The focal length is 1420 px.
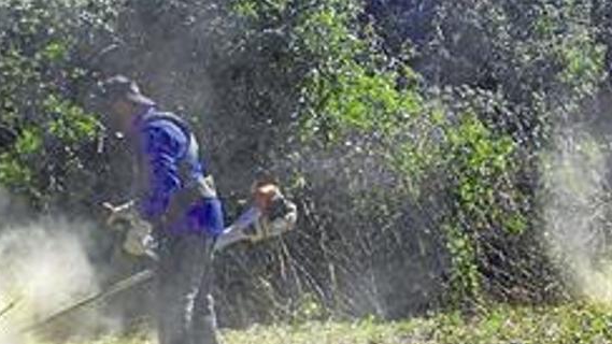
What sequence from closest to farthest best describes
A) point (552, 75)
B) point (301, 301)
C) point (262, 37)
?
point (301, 301), point (262, 37), point (552, 75)

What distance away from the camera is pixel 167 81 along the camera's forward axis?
11802 millimetres

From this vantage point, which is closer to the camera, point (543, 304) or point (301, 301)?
point (301, 301)

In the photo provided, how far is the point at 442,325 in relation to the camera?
10.4m

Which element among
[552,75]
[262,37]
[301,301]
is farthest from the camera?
[552,75]

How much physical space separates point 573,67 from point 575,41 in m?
0.43

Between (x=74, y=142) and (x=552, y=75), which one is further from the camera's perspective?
(x=552, y=75)

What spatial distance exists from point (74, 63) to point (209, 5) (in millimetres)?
1198

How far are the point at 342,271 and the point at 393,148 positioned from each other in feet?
3.77

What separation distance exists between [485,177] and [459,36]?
7.90 feet

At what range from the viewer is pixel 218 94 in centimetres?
1189

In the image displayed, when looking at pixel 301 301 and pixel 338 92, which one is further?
pixel 338 92

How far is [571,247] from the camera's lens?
13.4m

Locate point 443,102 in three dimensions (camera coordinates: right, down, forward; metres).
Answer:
(1.27, -0.64, 13.07)

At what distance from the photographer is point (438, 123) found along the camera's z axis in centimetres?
1255

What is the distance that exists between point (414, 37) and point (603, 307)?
4.61 meters

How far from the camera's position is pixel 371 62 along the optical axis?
1282 centimetres

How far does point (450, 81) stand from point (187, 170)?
6.38 metres

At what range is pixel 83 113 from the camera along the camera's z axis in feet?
38.2

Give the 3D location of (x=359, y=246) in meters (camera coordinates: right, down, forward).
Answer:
(0.45, 0.62, 11.84)

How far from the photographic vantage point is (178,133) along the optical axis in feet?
26.5

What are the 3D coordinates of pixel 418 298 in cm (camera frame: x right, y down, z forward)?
(97, 108, 1217)

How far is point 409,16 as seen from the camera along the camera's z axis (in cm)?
1463
